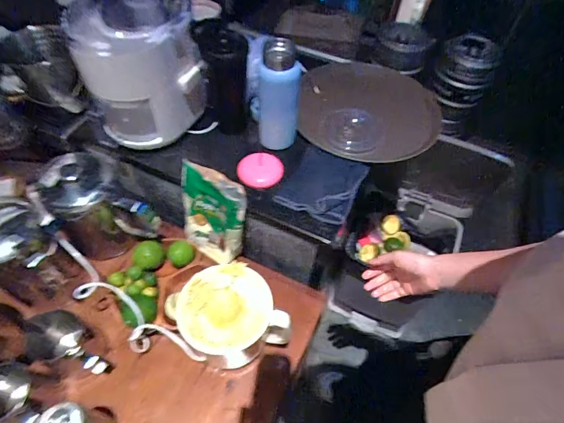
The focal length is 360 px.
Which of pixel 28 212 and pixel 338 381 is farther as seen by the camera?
pixel 338 381

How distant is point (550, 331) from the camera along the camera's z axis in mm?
227

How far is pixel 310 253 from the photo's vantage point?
672 mm

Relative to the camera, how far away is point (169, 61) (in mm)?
607

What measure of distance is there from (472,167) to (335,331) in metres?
0.706

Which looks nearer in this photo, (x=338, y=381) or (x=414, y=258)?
(x=414, y=258)

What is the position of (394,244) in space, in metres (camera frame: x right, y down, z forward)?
(0.351, 0.103, 1.111)

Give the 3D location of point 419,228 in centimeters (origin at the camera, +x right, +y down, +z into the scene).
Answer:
(43.5, 5.5, 112.7)

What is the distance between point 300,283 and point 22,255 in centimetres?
45.9

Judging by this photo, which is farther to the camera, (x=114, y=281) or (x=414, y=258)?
(x=114, y=281)

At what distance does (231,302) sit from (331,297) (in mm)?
796

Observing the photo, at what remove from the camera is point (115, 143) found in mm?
674

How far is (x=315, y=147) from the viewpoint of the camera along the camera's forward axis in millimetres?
700

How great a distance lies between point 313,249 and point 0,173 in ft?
2.012

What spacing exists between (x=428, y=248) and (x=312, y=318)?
599 millimetres

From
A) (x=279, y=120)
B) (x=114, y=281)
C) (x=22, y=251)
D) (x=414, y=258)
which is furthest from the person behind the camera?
(x=279, y=120)

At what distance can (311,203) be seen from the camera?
0.646 meters

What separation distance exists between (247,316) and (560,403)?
0.411 meters

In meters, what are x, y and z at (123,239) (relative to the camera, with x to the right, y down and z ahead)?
(-0.316, 0.057, 0.713)

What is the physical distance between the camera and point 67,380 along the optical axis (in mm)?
587

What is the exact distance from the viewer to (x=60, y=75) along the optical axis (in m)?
0.688

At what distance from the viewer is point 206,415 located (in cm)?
57.8

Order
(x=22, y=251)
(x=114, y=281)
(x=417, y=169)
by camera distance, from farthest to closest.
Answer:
(x=417, y=169) > (x=114, y=281) > (x=22, y=251)
